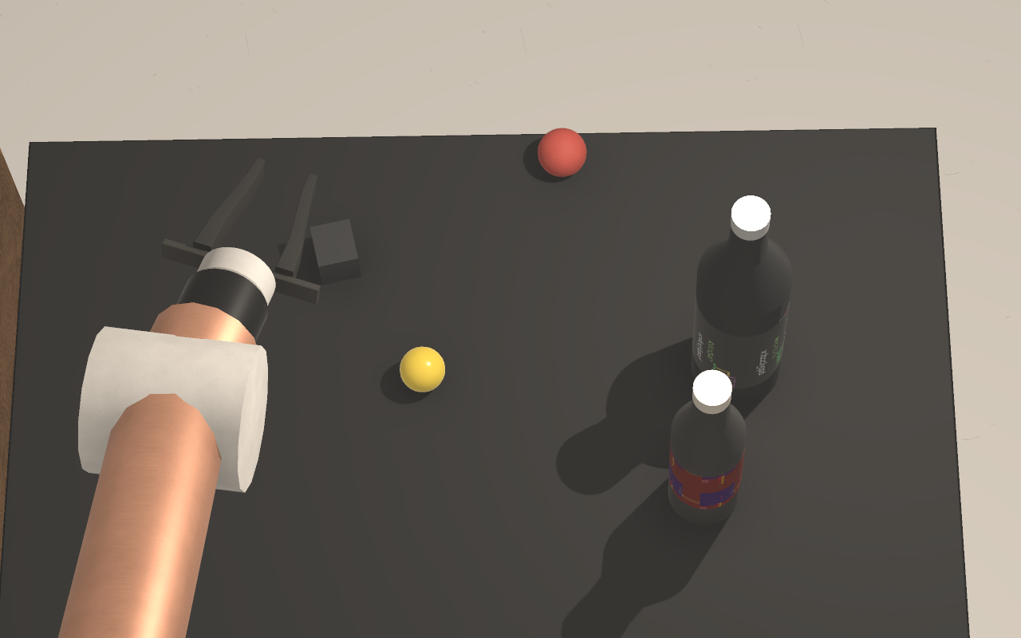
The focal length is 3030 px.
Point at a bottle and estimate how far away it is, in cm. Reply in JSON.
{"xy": [707, 452], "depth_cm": 238.7}
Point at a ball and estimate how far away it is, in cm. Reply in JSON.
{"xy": [422, 369], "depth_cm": 255.0}
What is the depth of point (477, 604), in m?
2.505
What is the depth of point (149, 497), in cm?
206.8
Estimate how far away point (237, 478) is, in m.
2.180
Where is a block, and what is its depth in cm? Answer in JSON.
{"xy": [336, 251], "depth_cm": 259.5}
